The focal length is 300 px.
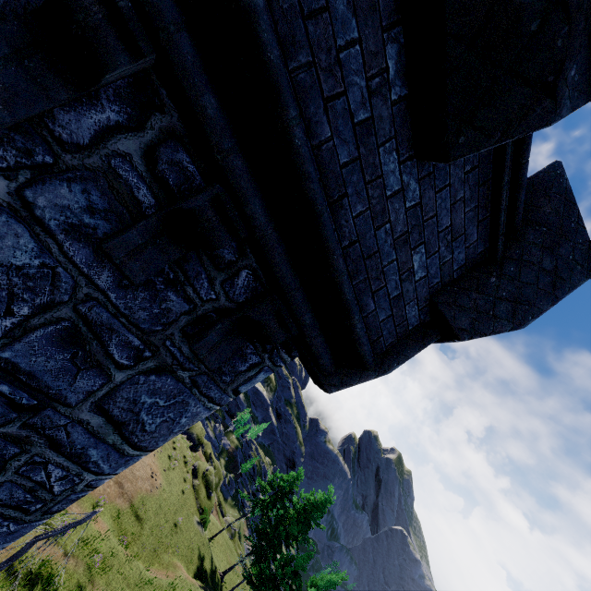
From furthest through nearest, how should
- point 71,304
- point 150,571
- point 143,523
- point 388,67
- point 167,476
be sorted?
1. point 167,476
2. point 143,523
3. point 150,571
4. point 71,304
5. point 388,67

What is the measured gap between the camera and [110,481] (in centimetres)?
2247

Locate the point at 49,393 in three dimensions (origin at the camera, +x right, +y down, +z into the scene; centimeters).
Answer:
(-189, 75, 227)

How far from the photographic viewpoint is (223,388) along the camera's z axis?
299 cm

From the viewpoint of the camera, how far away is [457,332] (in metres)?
2.88

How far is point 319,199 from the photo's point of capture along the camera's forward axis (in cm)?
188

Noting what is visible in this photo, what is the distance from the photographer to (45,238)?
182cm

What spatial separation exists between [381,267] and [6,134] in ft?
8.19

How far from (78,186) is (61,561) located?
2164 cm

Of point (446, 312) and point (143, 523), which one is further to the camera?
point (143, 523)

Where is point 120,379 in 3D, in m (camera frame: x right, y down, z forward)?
(-1.46, 0.71, 2.47)

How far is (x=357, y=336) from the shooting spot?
8.73 feet

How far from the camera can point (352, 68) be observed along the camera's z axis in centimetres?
166

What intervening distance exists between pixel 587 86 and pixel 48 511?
17.6 ft

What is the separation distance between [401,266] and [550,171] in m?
2.36

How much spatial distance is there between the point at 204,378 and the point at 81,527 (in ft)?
74.5

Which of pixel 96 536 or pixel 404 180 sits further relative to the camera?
pixel 96 536

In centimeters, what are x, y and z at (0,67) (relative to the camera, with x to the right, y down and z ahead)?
(-134, -103, 134)

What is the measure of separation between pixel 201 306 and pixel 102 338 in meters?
0.76

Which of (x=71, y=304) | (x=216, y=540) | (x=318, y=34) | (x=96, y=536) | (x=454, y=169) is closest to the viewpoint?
(x=318, y=34)

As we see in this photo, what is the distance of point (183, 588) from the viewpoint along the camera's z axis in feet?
70.2

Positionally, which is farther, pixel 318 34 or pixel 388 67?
pixel 388 67

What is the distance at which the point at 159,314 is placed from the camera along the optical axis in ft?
7.71
